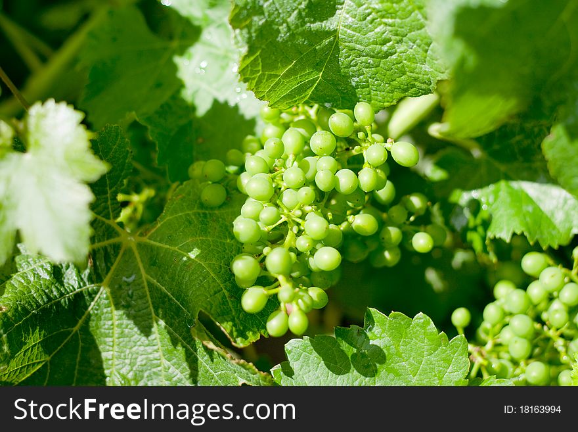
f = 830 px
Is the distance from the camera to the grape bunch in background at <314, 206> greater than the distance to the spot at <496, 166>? no
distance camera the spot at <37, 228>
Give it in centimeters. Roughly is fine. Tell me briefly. The depth of the spot at <37, 228> is 27 cm.
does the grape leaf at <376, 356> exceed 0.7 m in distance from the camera no
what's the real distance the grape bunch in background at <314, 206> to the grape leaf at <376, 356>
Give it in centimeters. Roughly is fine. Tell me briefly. Straight-line distance, the grape bunch in background at <314, 206> to the grape leaf at <376, 356>: 7 cm.
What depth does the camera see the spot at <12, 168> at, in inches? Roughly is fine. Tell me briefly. In camera coordinates, the spot at <12, 168> has a depth of 11 in.
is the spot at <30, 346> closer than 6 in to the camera no
